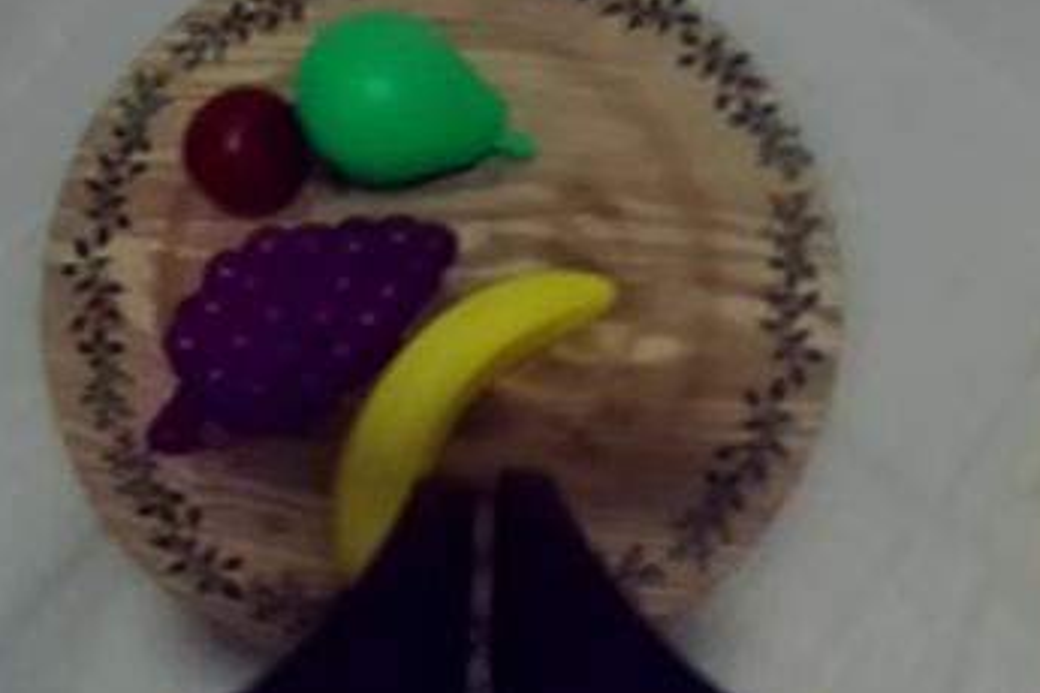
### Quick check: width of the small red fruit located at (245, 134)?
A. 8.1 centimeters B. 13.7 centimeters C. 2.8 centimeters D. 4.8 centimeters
D.

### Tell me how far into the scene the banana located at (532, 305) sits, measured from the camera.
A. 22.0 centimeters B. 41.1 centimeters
B.

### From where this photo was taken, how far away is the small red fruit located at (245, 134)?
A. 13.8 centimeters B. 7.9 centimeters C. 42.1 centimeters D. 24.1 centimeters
C.

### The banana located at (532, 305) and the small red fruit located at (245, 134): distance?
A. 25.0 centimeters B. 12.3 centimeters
B.

